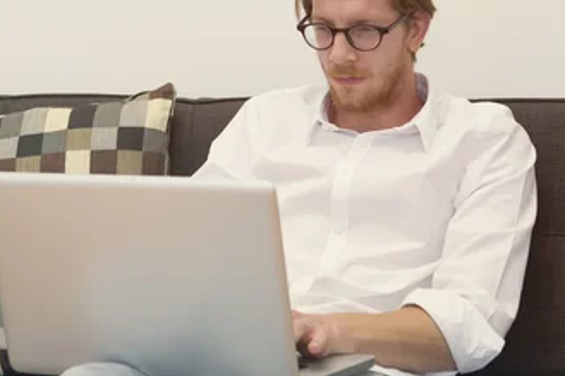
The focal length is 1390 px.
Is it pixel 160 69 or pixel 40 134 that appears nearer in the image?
pixel 40 134

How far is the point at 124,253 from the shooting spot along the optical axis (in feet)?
5.15

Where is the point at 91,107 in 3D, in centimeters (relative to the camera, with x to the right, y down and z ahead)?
(-33, -14, 239)

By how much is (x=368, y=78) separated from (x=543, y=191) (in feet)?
1.03

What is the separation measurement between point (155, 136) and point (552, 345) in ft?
2.43

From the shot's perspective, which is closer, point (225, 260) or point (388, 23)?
point (225, 260)

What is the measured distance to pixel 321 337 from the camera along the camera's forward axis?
1.71m

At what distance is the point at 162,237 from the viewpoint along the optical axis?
60.7 inches

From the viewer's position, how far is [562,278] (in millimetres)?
2062

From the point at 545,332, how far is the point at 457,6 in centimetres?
70

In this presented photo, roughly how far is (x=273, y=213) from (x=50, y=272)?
0.31 meters

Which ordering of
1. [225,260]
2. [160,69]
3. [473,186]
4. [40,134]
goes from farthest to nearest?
1. [160,69]
2. [40,134]
3. [473,186]
4. [225,260]

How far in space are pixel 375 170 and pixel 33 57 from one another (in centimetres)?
114

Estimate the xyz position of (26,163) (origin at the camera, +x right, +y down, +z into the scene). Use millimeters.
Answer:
(-435, -41, 2347)

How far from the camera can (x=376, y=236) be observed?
6.73 feet

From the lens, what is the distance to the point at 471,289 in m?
1.91

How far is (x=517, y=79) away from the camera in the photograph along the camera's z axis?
2475mm

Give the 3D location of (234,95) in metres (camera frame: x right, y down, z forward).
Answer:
(-0.09, -0.18, 2.73)

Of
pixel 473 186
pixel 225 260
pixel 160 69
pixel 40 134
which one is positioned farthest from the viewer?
pixel 160 69

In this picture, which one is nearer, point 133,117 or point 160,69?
point 133,117

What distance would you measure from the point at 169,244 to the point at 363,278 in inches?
21.5

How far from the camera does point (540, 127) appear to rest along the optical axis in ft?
6.96

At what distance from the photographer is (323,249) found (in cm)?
209
